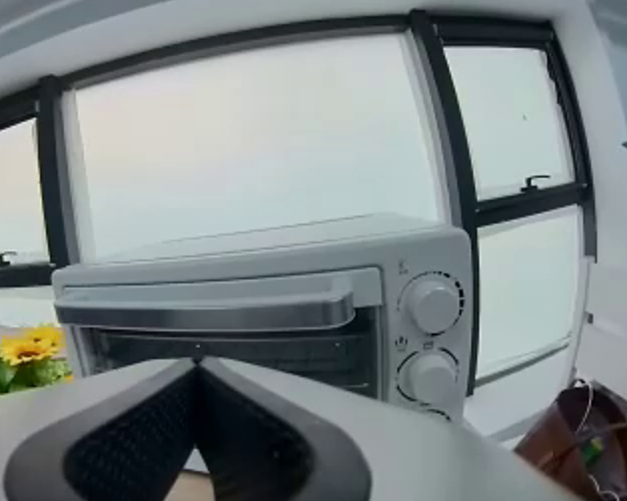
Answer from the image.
The point at (54, 50) and the toaster oven @ (294, 306): distance? Tell me briefly. It's about 1270mm.
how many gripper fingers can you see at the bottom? two fingers
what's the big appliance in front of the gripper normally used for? It's used for toasting, baking or heating up food.
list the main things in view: A white toaster oven, yellow flowers, dark-framed windows, a brown bag-like item at the right and the gripper.
How much is the distance from the point at (134, 154) to the point at (114, 140)? Tell me briefly. About 118mm, straight-line.
